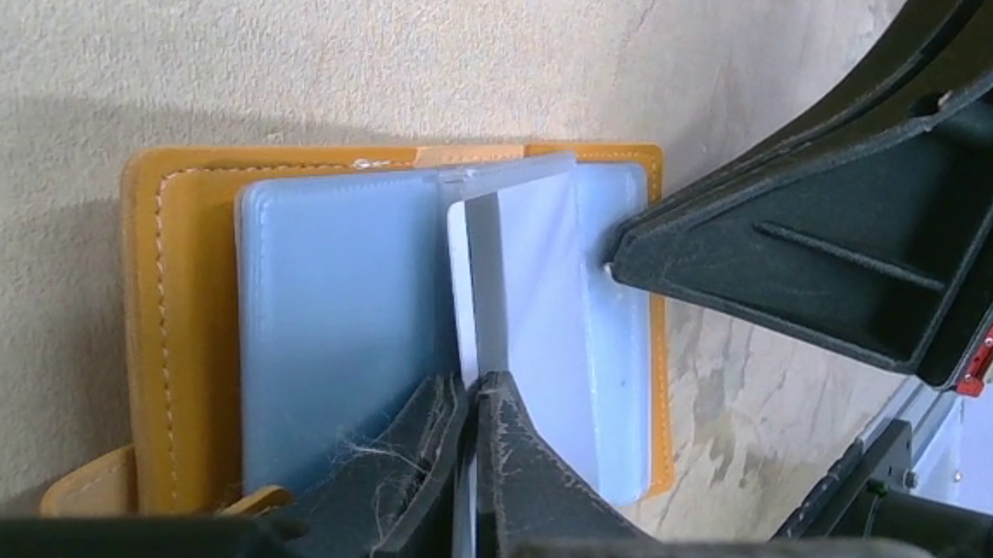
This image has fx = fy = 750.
- how much do we shift the wrist sideways to center the fingers on the tan-brown leather-like bifold card holder located at (173,474)
In centimetres, please. Format: JSON Use signs: + is right.
- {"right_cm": -4}
